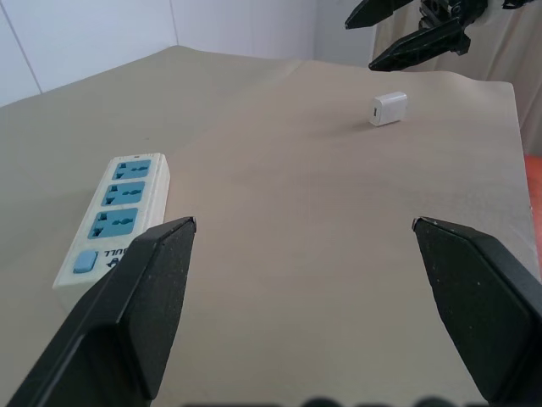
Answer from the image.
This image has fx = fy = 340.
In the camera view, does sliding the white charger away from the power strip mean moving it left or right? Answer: right
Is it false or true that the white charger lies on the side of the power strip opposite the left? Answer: true
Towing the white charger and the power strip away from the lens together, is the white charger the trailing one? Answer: no
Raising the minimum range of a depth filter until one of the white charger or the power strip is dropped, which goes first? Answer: the power strip
